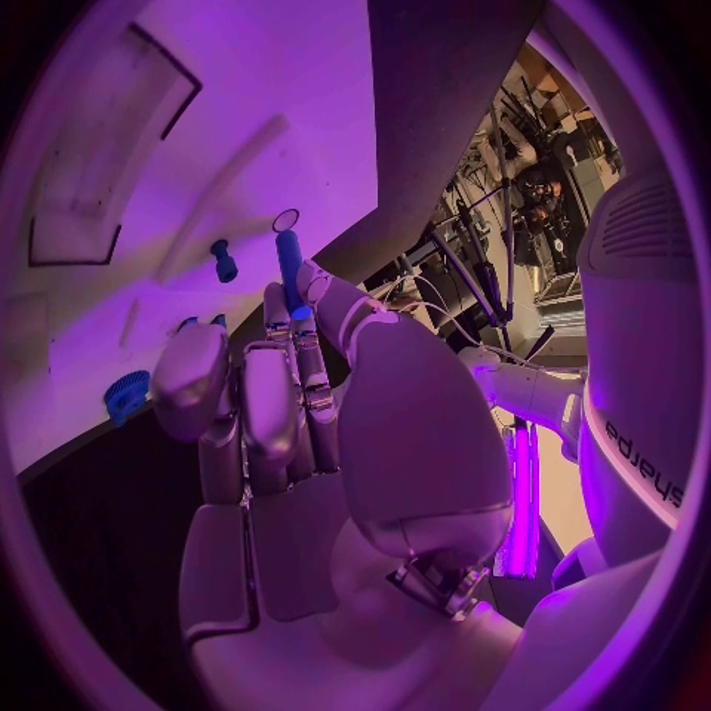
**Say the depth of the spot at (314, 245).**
~8.2 inches.

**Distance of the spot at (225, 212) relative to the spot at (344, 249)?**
~8.5 inches.

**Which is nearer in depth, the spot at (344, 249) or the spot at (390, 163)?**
The spot at (390, 163).

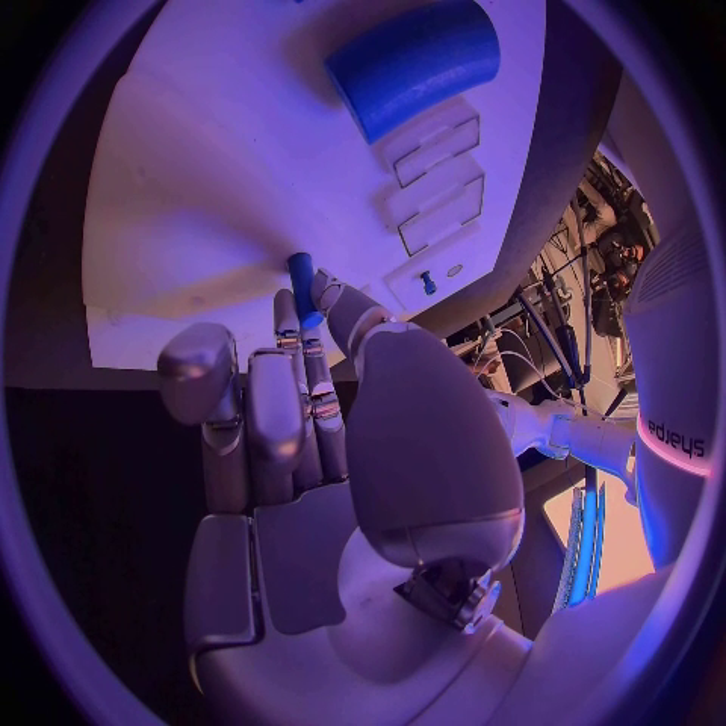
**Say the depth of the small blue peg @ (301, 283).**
~4.8 inches.

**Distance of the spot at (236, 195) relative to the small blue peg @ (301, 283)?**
~2.3 inches.

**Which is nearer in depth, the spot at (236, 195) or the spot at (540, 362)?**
The spot at (236, 195).

